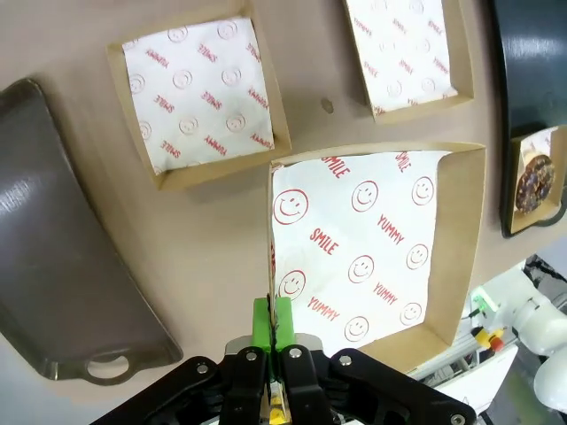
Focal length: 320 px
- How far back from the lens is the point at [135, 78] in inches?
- 10.0 inches
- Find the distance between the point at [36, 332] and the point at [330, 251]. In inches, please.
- 18.3 inches
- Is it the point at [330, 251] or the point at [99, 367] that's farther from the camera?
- the point at [99, 367]
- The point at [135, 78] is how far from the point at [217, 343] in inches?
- 13.6 inches
